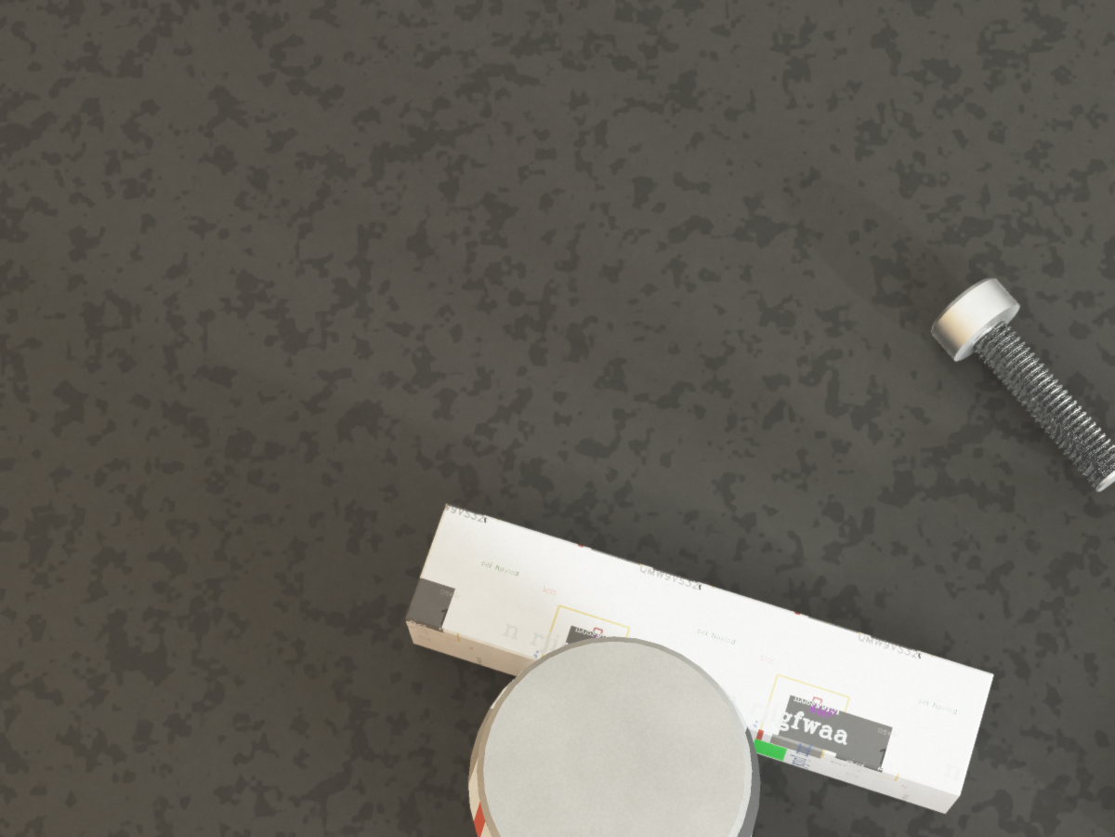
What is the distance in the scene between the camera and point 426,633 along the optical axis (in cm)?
82.9

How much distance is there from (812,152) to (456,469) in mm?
181

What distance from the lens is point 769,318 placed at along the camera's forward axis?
889 millimetres

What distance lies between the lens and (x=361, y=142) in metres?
0.915

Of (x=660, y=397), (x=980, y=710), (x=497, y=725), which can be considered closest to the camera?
(x=497, y=725)

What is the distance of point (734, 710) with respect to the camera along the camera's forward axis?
695mm

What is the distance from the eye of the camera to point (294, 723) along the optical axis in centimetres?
84.5

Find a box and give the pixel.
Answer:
[744, 643]

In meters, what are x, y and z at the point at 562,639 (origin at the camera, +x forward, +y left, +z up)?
(0.814, -0.002, -0.074)

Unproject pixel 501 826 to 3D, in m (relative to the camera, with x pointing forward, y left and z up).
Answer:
(0.684, 0.016, -0.116)

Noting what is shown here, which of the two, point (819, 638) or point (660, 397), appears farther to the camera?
point (660, 397)

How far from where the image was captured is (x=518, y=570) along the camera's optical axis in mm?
822

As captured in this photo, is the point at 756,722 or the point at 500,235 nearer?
the point at 756,722

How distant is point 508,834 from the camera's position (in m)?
0.683

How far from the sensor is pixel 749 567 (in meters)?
0.859

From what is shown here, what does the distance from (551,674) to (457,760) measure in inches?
6.00

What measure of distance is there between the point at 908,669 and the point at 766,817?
7.4cm

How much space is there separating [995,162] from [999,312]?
7.8 cm
